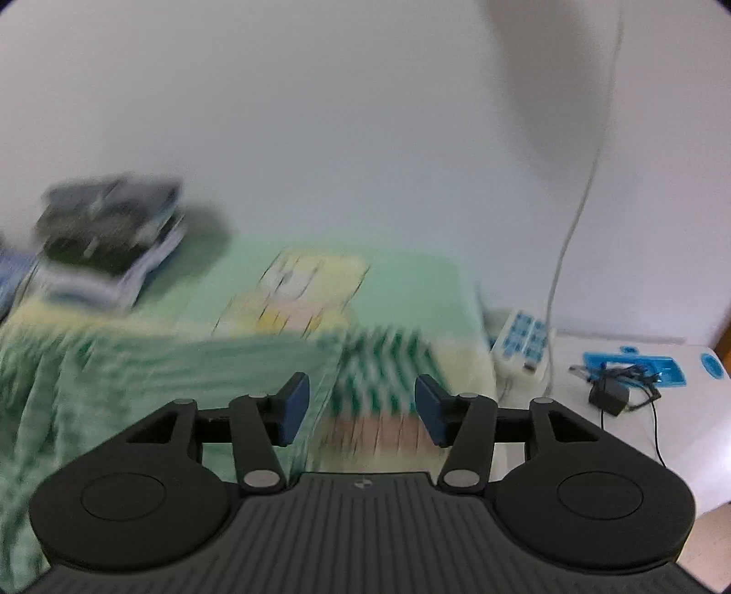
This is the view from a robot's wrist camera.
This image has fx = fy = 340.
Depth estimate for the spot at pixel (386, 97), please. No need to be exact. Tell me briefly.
It's 0.41 m away.

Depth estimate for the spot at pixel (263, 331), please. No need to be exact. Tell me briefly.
It's 0.38 m away.

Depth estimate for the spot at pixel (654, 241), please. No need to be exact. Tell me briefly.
It's 0.46 m away.

